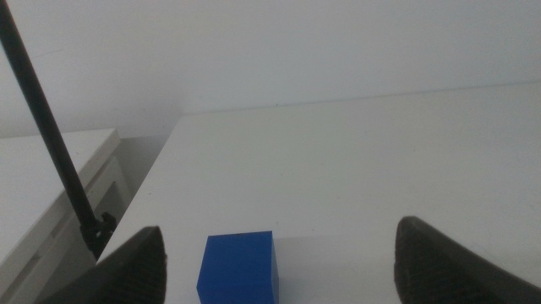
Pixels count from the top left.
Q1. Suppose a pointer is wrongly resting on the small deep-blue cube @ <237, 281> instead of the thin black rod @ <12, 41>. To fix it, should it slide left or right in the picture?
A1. left

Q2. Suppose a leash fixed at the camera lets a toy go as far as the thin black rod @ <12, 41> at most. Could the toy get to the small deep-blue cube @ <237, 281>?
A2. yes

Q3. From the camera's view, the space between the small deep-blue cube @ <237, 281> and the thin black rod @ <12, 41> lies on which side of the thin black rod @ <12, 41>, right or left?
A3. right

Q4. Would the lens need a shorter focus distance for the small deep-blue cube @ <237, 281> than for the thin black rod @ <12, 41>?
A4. yes

